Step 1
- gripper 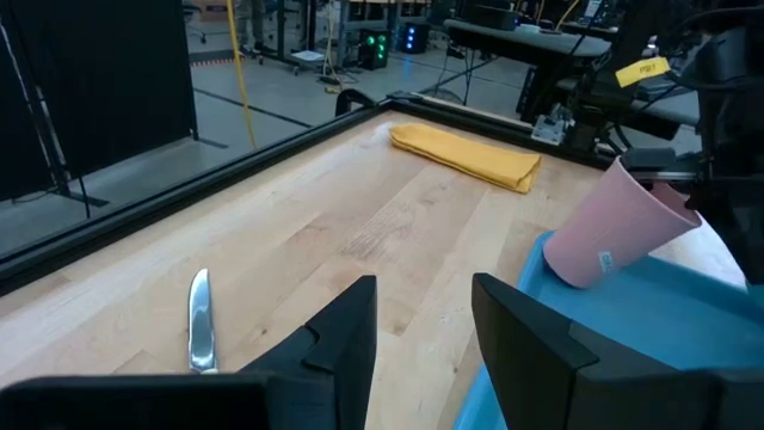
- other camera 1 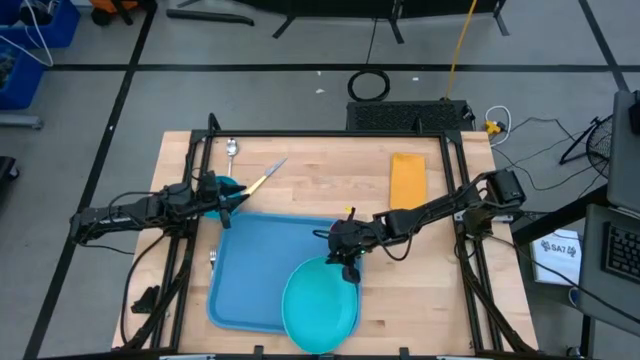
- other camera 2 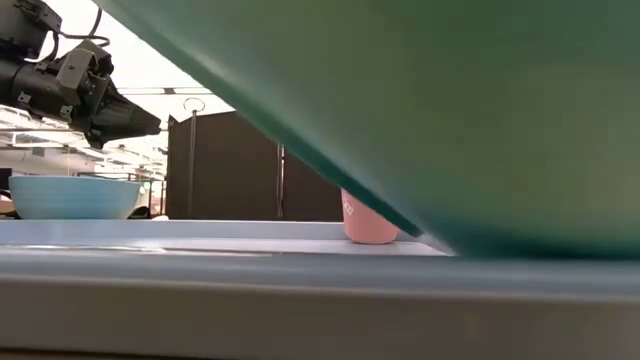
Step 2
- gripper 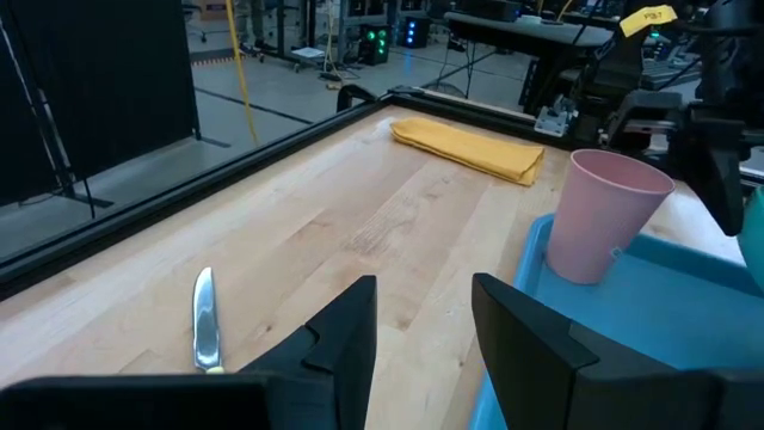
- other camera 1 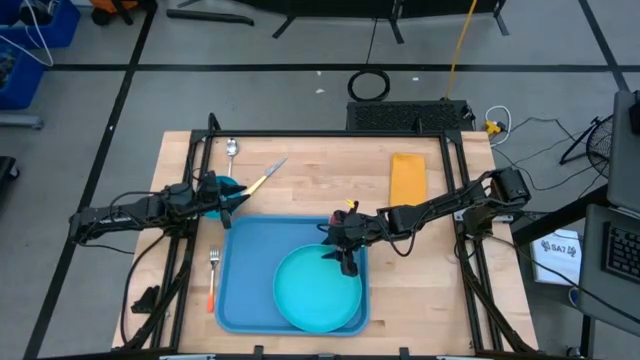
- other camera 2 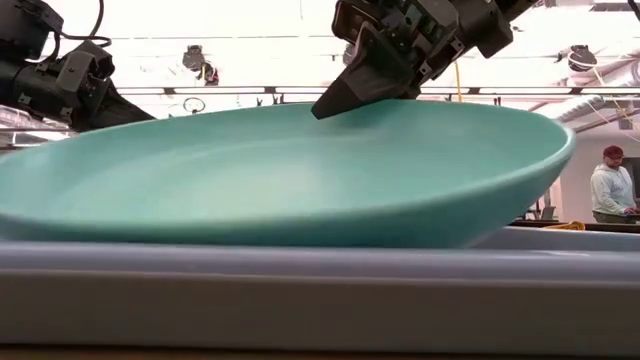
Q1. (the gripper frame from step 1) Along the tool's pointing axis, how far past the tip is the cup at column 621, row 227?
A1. 19.9cm.

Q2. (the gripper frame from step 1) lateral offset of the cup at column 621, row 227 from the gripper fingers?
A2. Right: 18.4cm.

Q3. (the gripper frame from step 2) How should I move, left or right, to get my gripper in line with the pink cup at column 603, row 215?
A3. Right.

